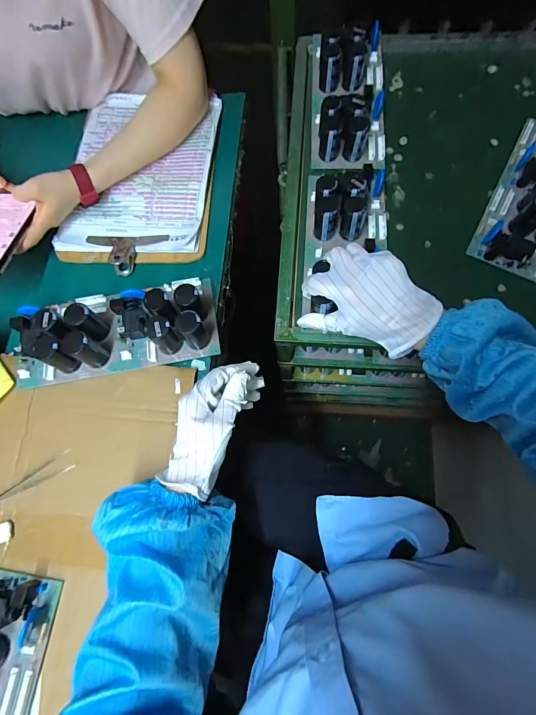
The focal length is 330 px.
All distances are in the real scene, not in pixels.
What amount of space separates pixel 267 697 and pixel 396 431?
913 millimetres

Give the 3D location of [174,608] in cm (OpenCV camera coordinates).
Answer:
(-8.3, 22.2, 29.7)

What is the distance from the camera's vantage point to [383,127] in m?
0.524

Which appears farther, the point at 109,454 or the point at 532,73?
the point at 532,73

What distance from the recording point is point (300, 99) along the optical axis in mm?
550

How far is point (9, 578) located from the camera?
14.38 inches

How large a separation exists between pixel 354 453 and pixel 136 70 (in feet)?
3.385

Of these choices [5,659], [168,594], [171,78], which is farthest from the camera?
[171,78]

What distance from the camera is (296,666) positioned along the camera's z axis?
245 millimetres

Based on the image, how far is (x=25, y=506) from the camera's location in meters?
0.386

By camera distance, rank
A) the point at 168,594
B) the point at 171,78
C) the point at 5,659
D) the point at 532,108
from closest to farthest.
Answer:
1. the point at 168,594
2. the point at 5,659
3. the point at 171,78
4. the point at 532,108

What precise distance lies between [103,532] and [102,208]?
0.437 m

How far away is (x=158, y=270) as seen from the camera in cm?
47.4

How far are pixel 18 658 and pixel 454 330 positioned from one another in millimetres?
540

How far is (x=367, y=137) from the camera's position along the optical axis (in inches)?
20.32

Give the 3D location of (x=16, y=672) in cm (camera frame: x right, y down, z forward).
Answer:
(-25.1, 31.5, 33.5)

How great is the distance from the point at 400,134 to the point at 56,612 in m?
0.778

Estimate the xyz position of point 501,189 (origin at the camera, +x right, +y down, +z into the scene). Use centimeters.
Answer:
(34.0, -24.4, 48.7)

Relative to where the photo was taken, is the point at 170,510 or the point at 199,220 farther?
the point at 199,220

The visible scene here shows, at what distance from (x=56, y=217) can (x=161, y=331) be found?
252mm

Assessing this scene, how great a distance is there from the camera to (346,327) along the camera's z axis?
1.257ft

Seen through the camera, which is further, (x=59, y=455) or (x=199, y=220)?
(x=199, y=220)

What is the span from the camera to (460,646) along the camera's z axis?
0.203 meters
